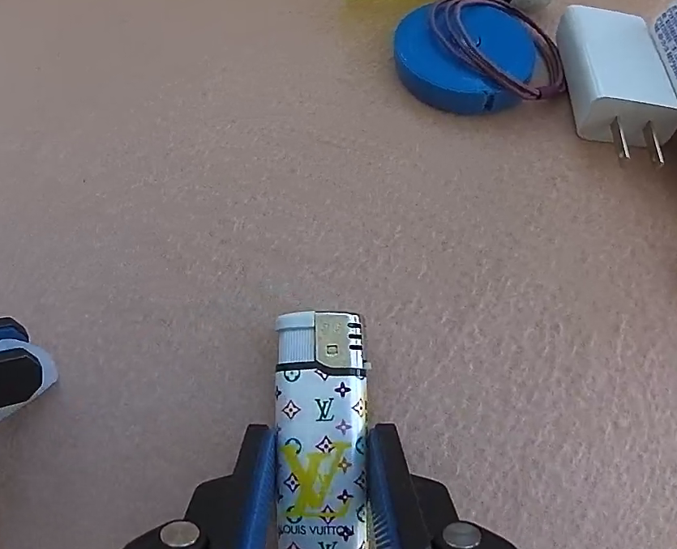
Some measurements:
**Distance of the spot at pixel column 632, row 427 from the lens?**
0.123 metres

**Depth-wise, which is further back, the spot at pixel column 424, row 490 or the spot at pixel column 238, row 253?**
the spot at pixel column 238, row 253

**Depth estimate for the spot at pixel column 241, row 288, please.**
0.153 metres

**Checking: how far is the spot at pixel column 83, row 415 from my camera right now?**
0.144 metres

**Check whether the distance from the camera to the spot at pixel column 496, row 242 exceeds 0.24 metres.**
nope

